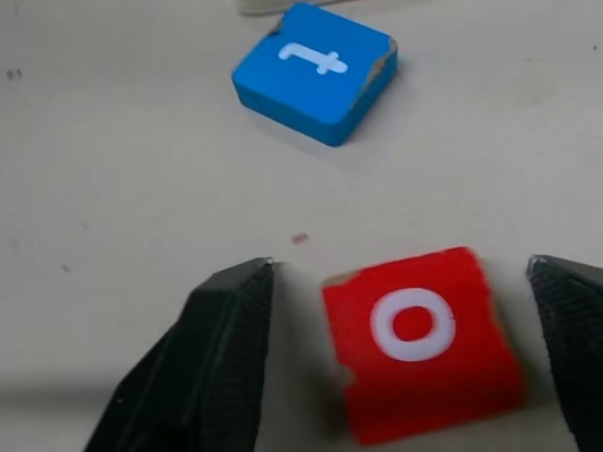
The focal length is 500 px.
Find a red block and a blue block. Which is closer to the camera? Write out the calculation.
Red block: pixel (415, 326), depth ≈ 9.3 cm
Blue block: pixel (322, 67), depth ≈ 11.6 cm
Depths: 9.3 < 11.6
Answer: red block
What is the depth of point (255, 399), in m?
0.086
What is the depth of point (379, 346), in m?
0.091
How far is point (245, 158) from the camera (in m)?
0.112
